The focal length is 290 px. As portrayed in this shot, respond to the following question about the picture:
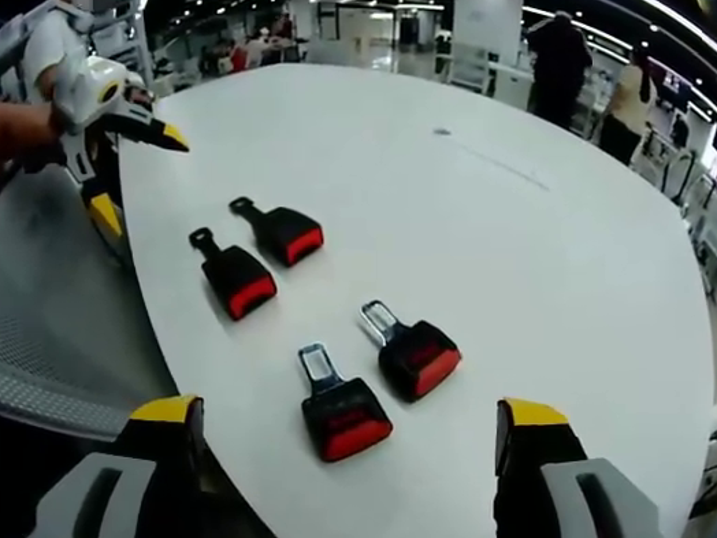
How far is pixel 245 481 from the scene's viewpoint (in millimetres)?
154

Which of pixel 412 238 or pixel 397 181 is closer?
pixel 412 238

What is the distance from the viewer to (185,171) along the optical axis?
455 millimetres

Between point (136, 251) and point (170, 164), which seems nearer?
point (136, 251)

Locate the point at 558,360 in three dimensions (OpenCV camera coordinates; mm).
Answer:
(192, 87, 218)

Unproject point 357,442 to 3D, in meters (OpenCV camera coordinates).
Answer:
(0.001, 0.115, 0.168)

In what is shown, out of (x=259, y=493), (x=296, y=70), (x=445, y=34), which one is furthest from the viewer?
(x=445, y=34)

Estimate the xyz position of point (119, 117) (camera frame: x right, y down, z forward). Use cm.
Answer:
(-26.1, -16.8, 20.5)

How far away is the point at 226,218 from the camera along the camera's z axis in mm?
351

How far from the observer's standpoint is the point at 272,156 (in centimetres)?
47.0

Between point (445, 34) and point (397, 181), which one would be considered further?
point (445, 34)

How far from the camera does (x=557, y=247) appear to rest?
1.051 ft

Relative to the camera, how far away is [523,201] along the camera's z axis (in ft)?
1.263

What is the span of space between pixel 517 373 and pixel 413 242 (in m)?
0.177

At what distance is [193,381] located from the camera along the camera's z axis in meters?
0.204

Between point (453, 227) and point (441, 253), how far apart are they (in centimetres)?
5.2

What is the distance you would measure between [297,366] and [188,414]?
0.136 m

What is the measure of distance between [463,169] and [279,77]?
43.17 inches

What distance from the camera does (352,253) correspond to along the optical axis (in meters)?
0.307

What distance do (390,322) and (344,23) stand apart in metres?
4.643

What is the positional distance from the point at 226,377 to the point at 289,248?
0.447ft

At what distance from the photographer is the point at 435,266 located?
29.6 centimetres

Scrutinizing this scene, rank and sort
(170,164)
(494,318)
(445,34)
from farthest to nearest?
(445,34) → (170,164) → (494,318)
